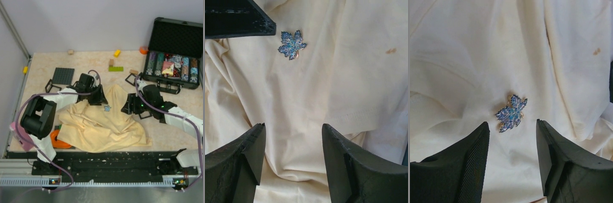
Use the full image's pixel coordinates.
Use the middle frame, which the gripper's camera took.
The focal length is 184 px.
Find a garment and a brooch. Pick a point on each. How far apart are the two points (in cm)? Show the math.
Garment: at (308, 97), depth ≈ 24.6 cm
Brooch: at (291, 44), depth ≈ 24.6 cm
Gap across the image ≈ 7.5 cm
Depth gap = 24.6 - 24.6 = 0.0 cm
Total distance = √(gap across the image² + depth gap²) = √(7.5² + 0.0²) = 7.5 cm
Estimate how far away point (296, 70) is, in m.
0.249
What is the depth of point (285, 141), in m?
0.267
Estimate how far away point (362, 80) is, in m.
0.208
